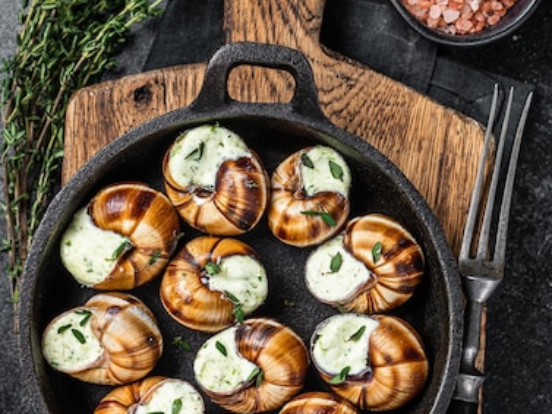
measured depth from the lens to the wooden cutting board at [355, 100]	50.3 cm
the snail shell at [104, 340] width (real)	3.9 cm
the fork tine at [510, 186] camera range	49.2 cm
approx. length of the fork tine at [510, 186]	5.8 cm
